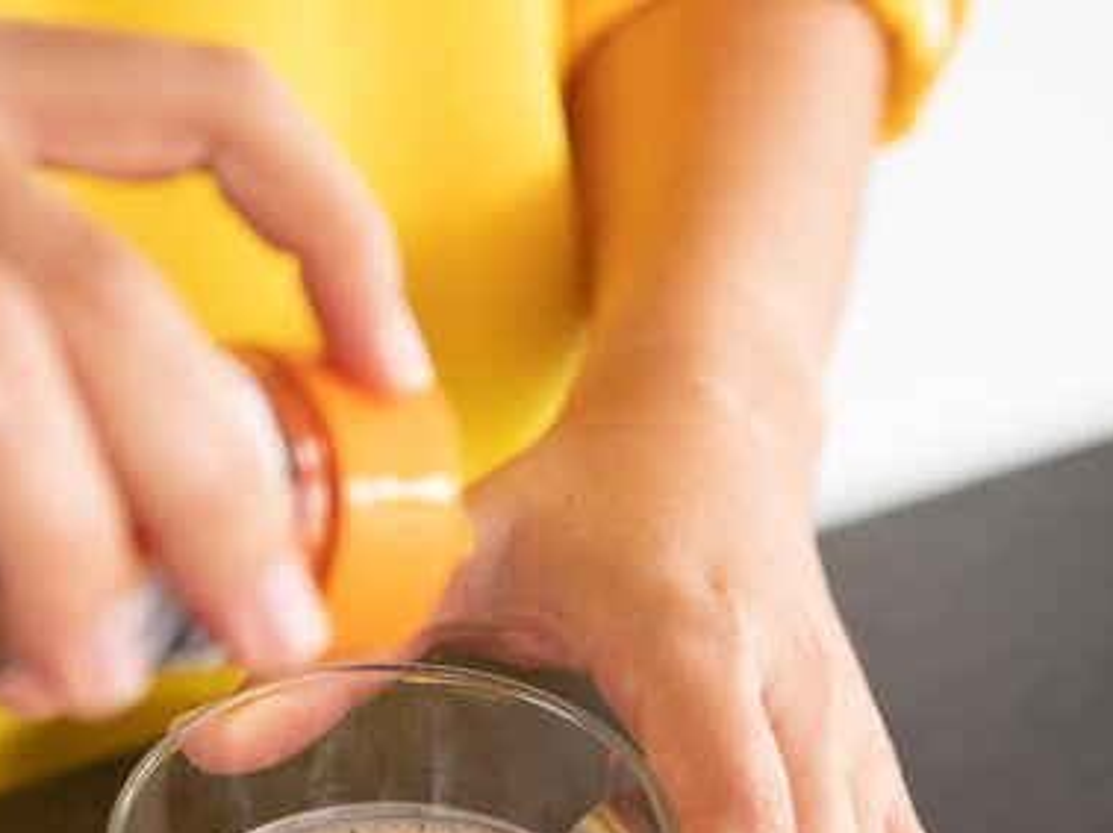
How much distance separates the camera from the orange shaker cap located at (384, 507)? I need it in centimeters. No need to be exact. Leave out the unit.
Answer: 40
